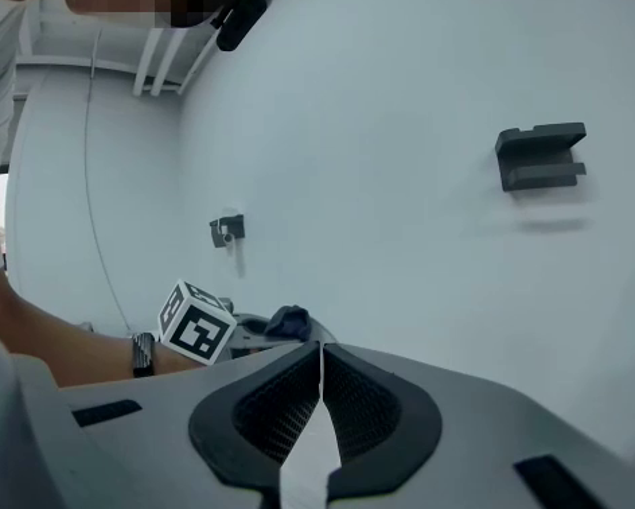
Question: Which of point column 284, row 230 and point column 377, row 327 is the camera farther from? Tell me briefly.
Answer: Point column 284, row 230 is more distant.

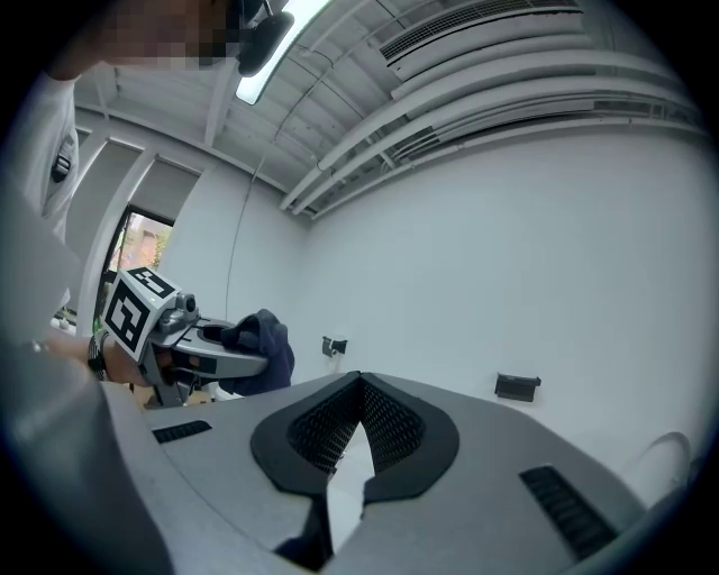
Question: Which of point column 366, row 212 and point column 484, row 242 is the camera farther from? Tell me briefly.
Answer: Point column 366, row 212 is more distant.

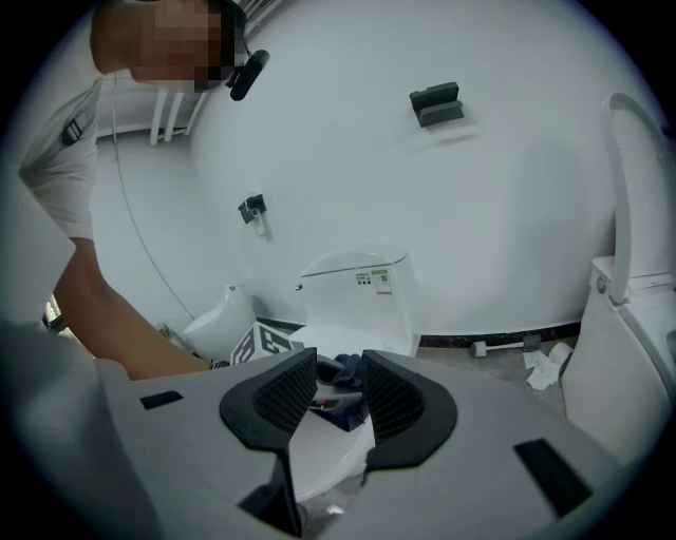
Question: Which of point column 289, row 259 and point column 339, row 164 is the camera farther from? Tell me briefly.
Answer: Point column 289, row 259 is more distant.

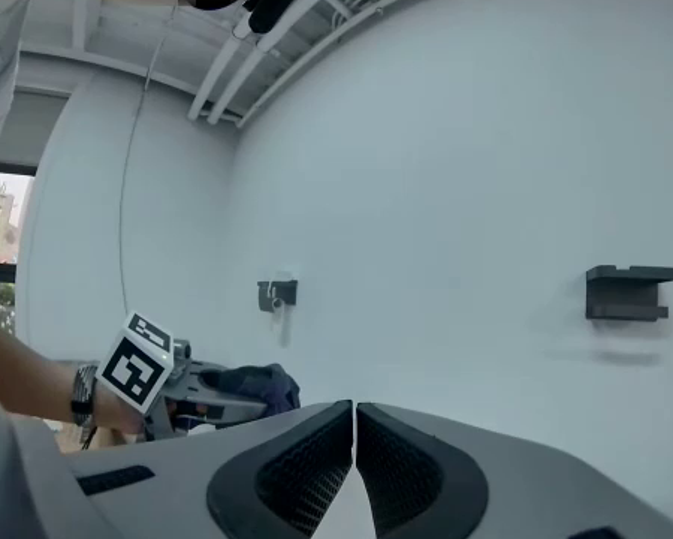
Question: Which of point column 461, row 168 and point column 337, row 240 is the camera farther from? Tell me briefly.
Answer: Point column 337, row 240 is more distant.

